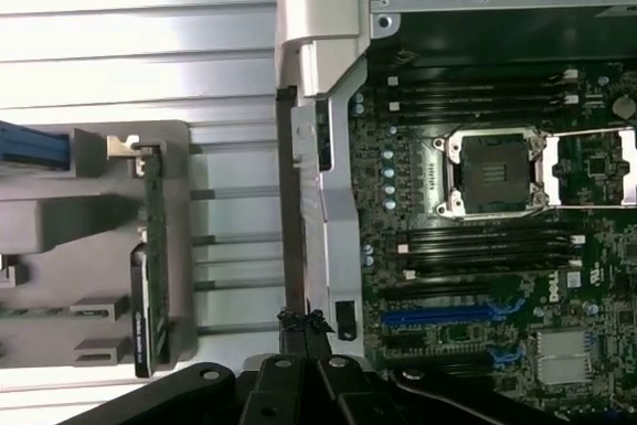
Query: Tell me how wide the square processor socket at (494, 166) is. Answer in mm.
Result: Around 82 mm across.
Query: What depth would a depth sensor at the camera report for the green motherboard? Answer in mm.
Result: Approximately 368 mm.
